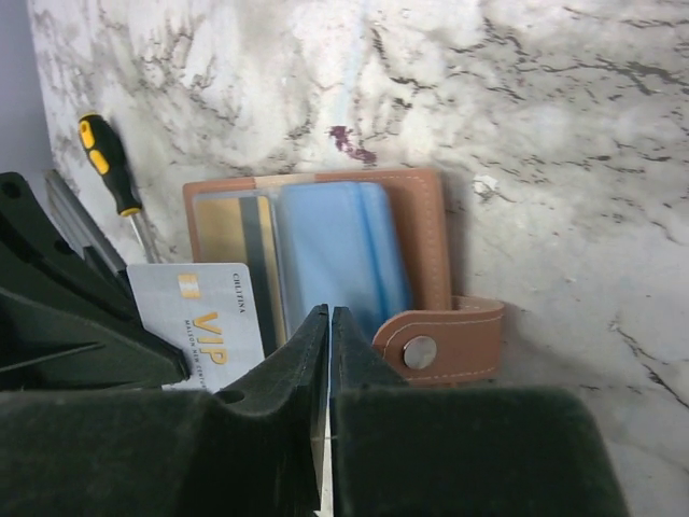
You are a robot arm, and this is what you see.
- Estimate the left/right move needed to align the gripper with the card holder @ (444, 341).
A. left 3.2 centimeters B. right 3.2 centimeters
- B
